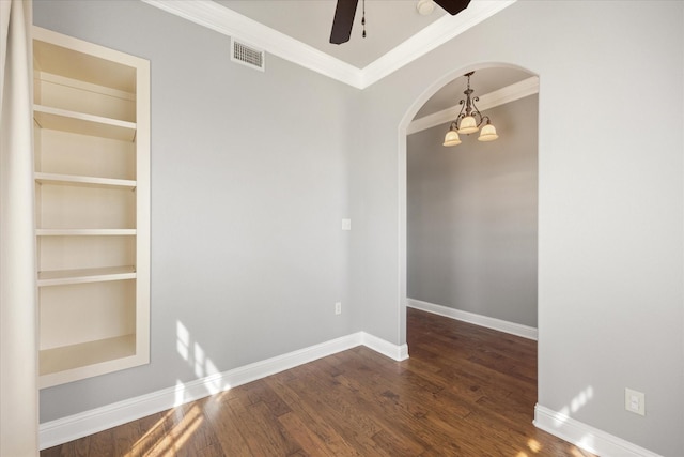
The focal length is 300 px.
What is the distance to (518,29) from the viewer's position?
6.62 feet

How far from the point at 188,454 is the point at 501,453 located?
1761mm

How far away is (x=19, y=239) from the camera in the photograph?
4.44ft

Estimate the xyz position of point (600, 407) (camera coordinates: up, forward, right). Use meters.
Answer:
(-1.01, 1.68, 1.47)

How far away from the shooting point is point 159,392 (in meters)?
2.06

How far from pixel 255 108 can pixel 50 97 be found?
52.7 inches

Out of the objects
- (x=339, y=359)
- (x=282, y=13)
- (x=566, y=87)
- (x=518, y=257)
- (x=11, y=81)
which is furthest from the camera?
(x=518, y=257)

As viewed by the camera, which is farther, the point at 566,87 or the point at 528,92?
the point at 528,92

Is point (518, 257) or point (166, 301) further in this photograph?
point (518, 257)

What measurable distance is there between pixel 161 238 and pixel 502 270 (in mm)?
3603

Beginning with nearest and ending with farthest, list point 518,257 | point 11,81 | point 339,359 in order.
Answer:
point 11,81 < point 339,359 < point 518,257

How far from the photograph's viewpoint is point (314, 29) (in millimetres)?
2518

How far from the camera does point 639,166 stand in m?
1.56

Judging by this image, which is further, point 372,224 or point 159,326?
point 372,224

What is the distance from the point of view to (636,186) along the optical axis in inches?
61.7

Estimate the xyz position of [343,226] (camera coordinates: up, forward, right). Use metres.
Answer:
(0.02, 3.17, 0.02)

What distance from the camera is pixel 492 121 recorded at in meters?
3.75

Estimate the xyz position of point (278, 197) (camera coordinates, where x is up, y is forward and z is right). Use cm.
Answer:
(28, 266, -57)

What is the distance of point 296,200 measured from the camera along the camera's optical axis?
278 cm

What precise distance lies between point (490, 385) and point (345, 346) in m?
1.36

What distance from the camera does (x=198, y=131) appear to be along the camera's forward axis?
7.30 ft

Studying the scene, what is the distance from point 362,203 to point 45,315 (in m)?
2.66

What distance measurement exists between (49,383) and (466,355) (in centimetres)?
319
